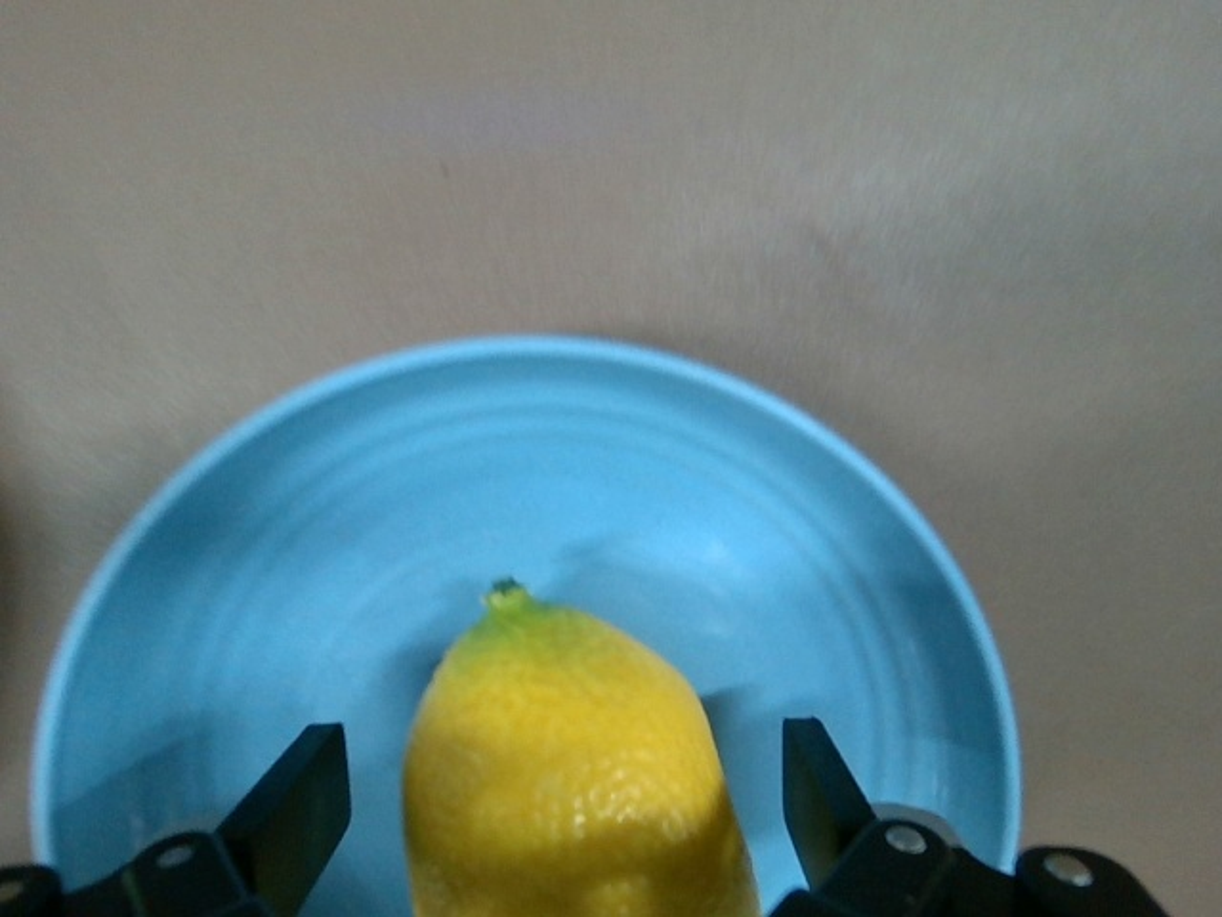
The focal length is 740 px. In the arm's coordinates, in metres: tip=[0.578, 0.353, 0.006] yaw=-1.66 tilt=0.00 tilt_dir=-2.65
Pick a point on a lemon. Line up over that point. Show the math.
Lemon: pixel (573, 784)
Where the gripper would land: (567, 730)
Error right in the picture ~ 0.004 m
Error up in the picture ~ 0.011 m (measured in the arm's xy plane; from this camera angle, the point appears below the landing spot)
Picture right, in the arm's axes = (cos(yaw), sin(yaw)) = (cos(-1.66), sin(-1.66)) = (-0.089, -0.996)
Picture up, in the arm's axes = (-sin(yaw), cos(yaw)) = (0.996, -0.089)
Move = error right * picture right + error up * picture up = 0.004 * (-0.089, -0.996) + 0.011 * (0.996, -0.089) = (0.011, -0.005) m
Target = tip + move = (0.578, 0.353) + (0.011, -0.005) = (0.589, 0.348) m
Distance to move = sqrt(0.011**2 + (-0.005)**2) = 0.012 m
Lined up before moving (within 0.02 m)? 0.012 < 0.02, so yes
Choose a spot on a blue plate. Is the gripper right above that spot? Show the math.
Blue plate: pixel (573, 459)
Where the gripper would land: (567, 730)
Error right in the picture ~ 0.003 m
Error up in the picture ~ 0.060 m
Picture right, in the arm's axes = (cos(yaw), sin(yaw)) = (cos(-1.66), sin(-1.66)) = (-0.089, -0.996)
Picture up, in the arm's axes = (-sin(yaw), cos(yaw)) = (0.996, -0.089)
Move = error right * picture right + error up * picture up = 0.003 * (-0.089, -0.996) + 0.060 * (0.996, -0.089) = (0.059, -0.008) m
Target = tip + move = (0.578, 0.353) + (0.059, -0.008) = (0.637, 0.345) m
Distance to move = sqrt(0.059**2 + (-0.008)**2) = 0.060 m
Lined up (within 0.02 m)? 0.060 >= 0.02, so no
